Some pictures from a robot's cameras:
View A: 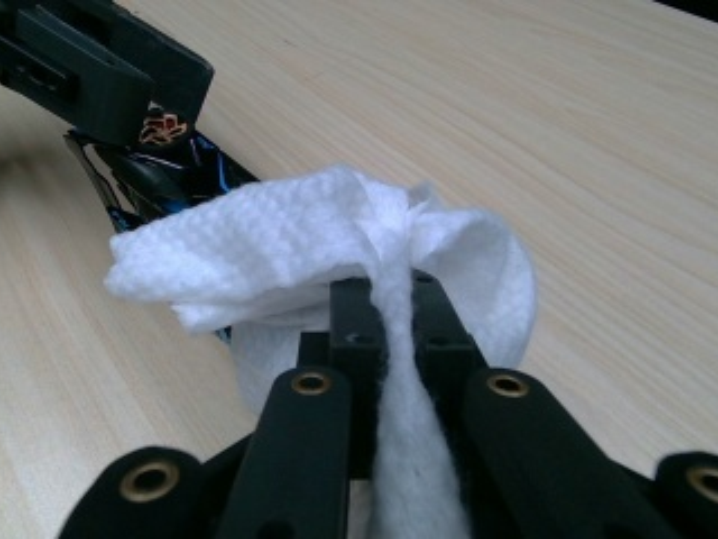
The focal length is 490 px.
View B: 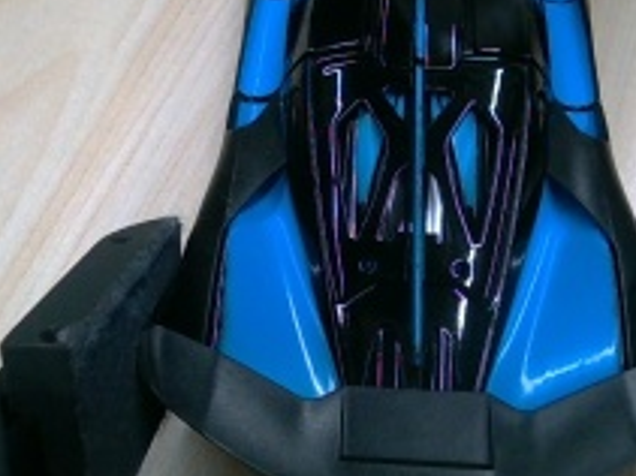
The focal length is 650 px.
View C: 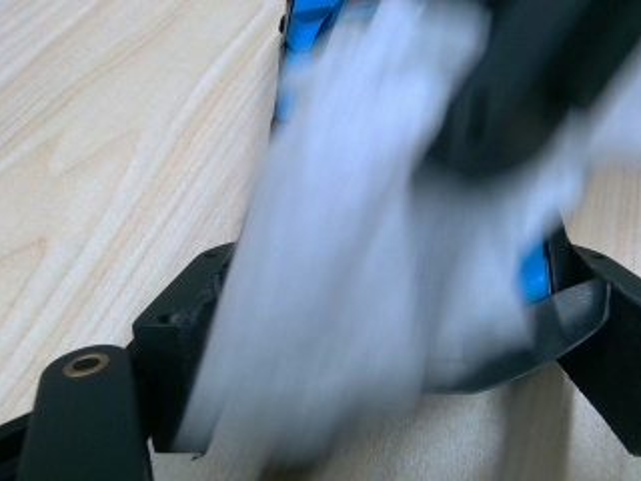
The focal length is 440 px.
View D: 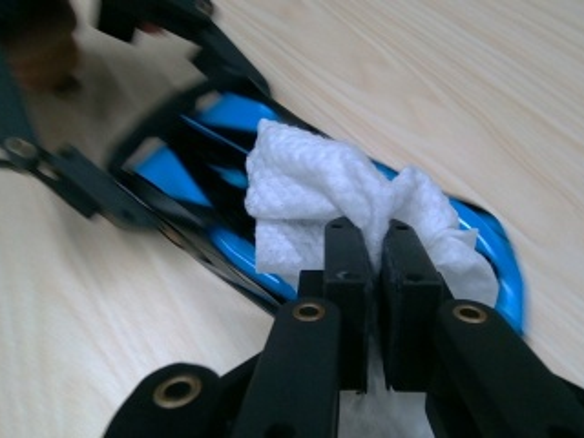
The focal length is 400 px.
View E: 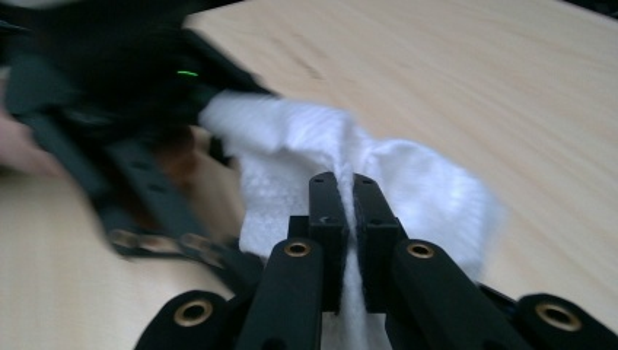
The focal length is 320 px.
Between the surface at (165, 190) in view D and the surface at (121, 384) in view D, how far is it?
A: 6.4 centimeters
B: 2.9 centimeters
A
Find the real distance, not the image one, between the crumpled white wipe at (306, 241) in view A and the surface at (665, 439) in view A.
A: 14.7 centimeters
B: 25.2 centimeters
A
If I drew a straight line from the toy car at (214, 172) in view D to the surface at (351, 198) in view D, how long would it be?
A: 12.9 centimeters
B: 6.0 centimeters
B
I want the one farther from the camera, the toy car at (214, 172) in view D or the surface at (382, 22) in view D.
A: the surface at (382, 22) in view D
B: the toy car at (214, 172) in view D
A
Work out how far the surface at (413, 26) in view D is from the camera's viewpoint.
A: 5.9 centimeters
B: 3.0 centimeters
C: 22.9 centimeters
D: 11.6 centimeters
C
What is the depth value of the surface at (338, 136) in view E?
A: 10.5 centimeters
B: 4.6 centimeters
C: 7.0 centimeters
A
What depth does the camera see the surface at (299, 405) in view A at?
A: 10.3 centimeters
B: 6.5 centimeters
B
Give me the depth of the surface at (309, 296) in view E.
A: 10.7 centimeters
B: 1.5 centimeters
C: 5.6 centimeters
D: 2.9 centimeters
C
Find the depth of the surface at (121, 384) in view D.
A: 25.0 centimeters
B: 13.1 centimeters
B
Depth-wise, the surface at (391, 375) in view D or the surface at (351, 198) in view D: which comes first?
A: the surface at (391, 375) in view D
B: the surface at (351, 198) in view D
A
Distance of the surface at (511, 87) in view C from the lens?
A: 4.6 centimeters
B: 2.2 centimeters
A
